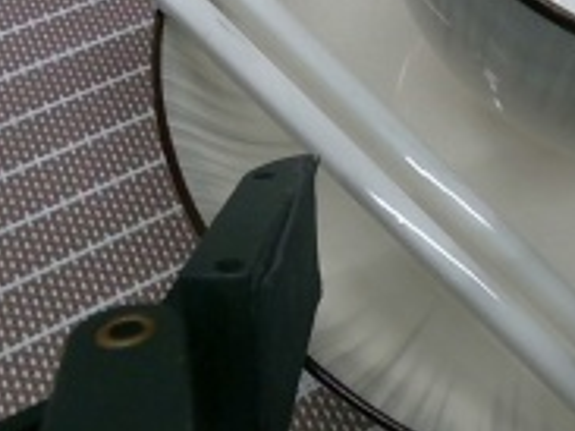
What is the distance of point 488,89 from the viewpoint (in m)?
0.10

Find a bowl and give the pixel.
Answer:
[570, 17]

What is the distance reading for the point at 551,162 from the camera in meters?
0.14

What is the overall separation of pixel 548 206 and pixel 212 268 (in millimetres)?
91

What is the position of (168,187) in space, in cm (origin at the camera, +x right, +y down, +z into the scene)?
(-2.5, -0.7, 15.8)

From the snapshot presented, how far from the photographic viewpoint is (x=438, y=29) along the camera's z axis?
0.10 metres

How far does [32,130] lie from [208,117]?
0.180 ft

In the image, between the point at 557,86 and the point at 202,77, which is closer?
the point at 557,86

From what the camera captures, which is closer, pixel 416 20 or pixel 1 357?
pixel 416 20

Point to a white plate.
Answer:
(249, 124)

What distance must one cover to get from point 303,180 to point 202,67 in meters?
0.05

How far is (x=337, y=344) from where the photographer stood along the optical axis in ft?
0.35

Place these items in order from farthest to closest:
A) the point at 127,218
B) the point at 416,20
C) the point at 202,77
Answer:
the point at 127,218
the point at 202,77
the point at 416,20

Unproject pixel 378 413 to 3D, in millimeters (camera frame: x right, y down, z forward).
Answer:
(14, 29, 102)

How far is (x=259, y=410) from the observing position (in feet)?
0.24

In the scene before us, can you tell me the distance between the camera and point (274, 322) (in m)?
0.08

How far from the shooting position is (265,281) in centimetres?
7.3

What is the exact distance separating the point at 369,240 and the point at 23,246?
2.92 inches

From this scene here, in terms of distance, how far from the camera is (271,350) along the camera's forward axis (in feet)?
0.25
